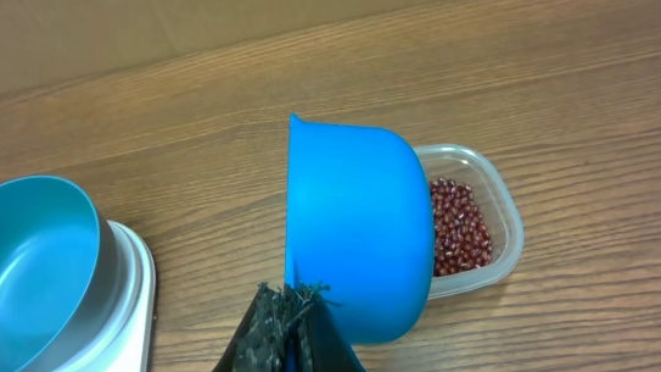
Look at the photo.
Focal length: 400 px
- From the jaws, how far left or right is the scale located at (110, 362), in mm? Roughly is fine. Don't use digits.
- Left: one hundred fifty-six millimetres.
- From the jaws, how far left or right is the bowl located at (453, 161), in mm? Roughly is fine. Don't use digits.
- Right: one hundred twenty-six millimetres.
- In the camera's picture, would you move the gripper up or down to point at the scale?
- Down.
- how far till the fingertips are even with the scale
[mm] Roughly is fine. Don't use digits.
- One hundred fifty-two millimetres.
